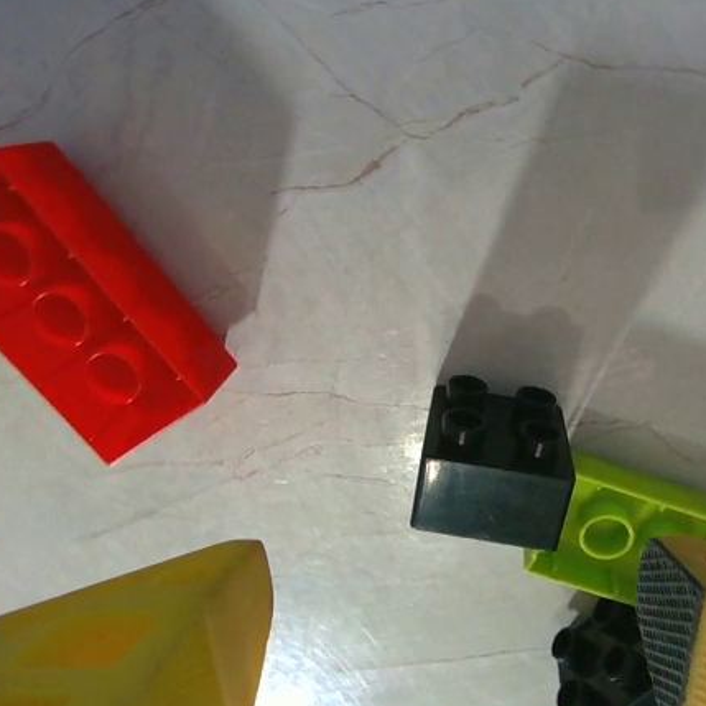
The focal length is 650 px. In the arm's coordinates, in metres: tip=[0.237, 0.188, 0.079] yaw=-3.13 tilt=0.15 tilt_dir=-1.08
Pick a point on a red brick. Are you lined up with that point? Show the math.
Red brick: at (78, 325)
Going straight down, the gripper lands at: (468, 434)
Error right in the picture ≈ -0.083 m
Error up in the picture ≈ 0.022 m
Picture right, in the arm's axes = (cos(yaw), sin(yaw)) = (cos(-3.13), sin(-3.13)) = (-1.000, -0.012)
Picture up, in the arm's axes = (-sin(yaw), cos(yaw)) = (0.012, -1.000)
Move = error right × picture right + error up × picture up = -0.083 × (-1.000, -0.012) + 0.022 × (0.012, -1.000) = (0.083, -0.021) m
New position = tip + move = (0.237, 0.188) + (0.083, -0.021) = (0.320, 0.167) m
Distance to move = √(0.083² + (-0.021)²) = 0.086 m
Lined up (within 0.02 m)? 0.086 ≥ 0.02, so no
